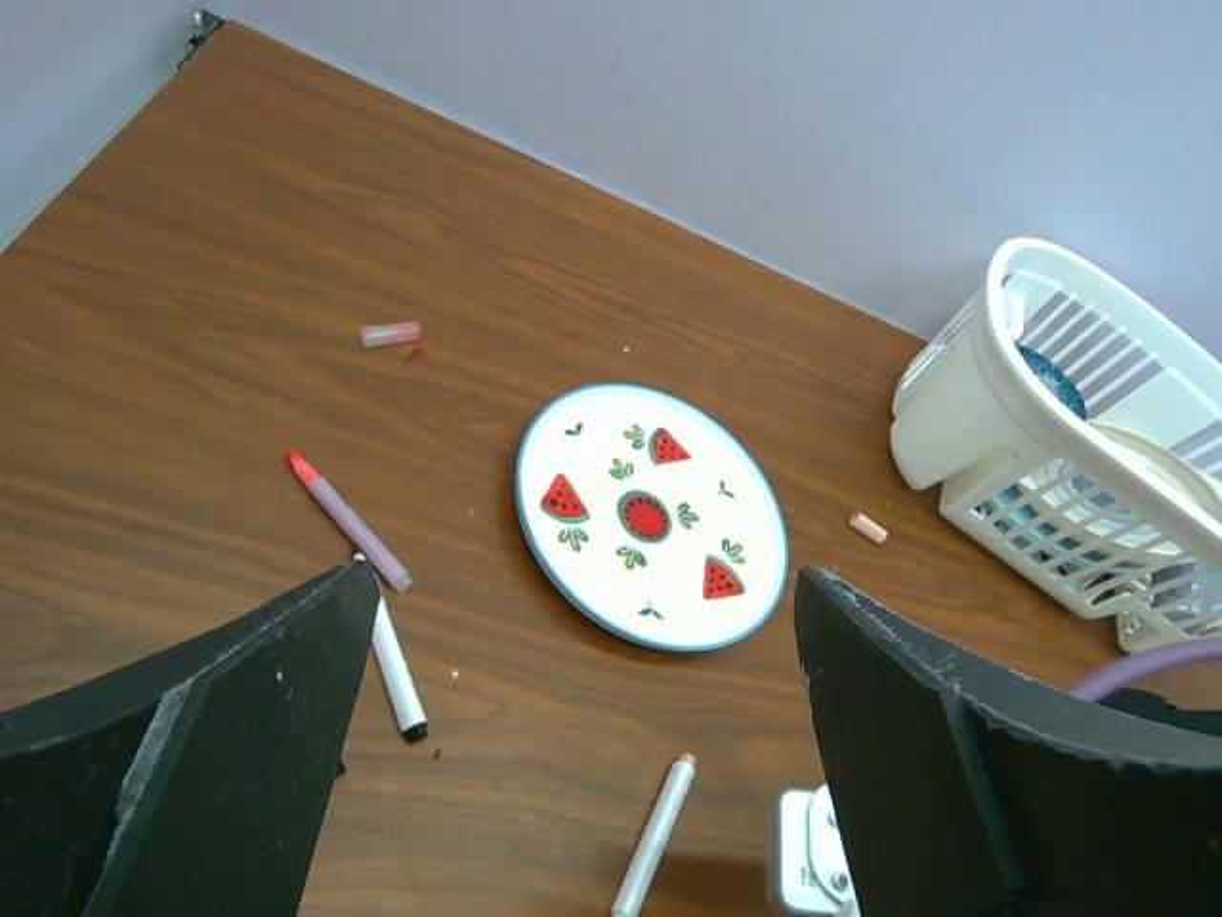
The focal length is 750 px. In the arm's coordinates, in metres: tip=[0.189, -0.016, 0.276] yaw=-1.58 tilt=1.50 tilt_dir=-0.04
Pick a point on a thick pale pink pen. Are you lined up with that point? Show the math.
Thick pale pink pen: at (319, 488)
Going straight down, the gripper lands at: (362, 838)
Error right in the image: about -0.061 m
Error up in the image: about 0.173 m
Image right, in the arm's axes = (cos(yaw), sin(yaw)) = (cos(-1.58), sin(-1.58)) = (-0.009, -1.000)
Image up, in the arm's axes = (-sin(yaw), cos(yaw)) = (1.000, -0.009)
Move = error right * image right + error up * image up = -0.061 * (-0.009, -1.000) + 0.173 * (1.000, -0.009) = (0.174, 0.059) m
New position = tip + move = (0.189, -0.016) + (0.174, 0.059) = (0.363, 0.043) m
Length of the move = sqrt(0.174^2 + 0.059^2) = 0.184 m
Lined up (within 0.02 m)? 0.184 >= 0.02, so no
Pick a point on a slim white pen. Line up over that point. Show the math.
Slim white pen: at (652, 845)
Going straight down, the gripper lands at: (362, 838)
Error right in the image: about 0.147 m
Error up in the image: about 0.006 m
Image right, in the arm's axes = (cos(yaw), sin(yaw)) = (cos(-1.58), sin(-1.58)) = (-0.009, -1.000)
Image up, in the arm's axes = (-sin(yaw), cos(yaw)) = (1.000, -0.009)
Move = error right * image right + error up * image up = 0.147 * (-0.009, -1.000) + 0.006 * (1.000, -0.009) = (0.005, -0.147) m
New position = tip + move = (0.189, -0.016) + (0.005, -0.147) = (0.194, -0.163) m
Length of the move = sqrt(0.005^2 + (-0.147)^2) = 0.147 m
Already lined up (within 0.02 m)? 0.147 >= 0.02, so no
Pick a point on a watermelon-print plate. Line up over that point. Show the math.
Watermelon-print plate: at (646, 507)
Going straight down, the gripper lands at: (362, 838)
Error right in the image: about 0.147 m
Error up in the image: about 0.219 m
Image right, in the arm's axes = (cos(yaw), sin(yaw)) = (cos(-1.58), sin(-1.58)) = (-0.009, -1.000)
Image up, in the arm's axes = (-sin(yaw), cos(yaw)) = (1.000, -0.009)
Move = error right * image right + error up * image up = 0.147 * (-0.009, -1.000) + 0.219 * (1.000, -0.009) = (0.218, -0.149) m
New position = tip + move = (0.189, -0.016) + (0.218, -0.149) = (0.407, -0.165) m
Length of the move = sqrt(0.218^2 + (-0.149)^2) = 0.264 m
Already lined up (within 0.02 m)? 0.264 >= 0.02, so no
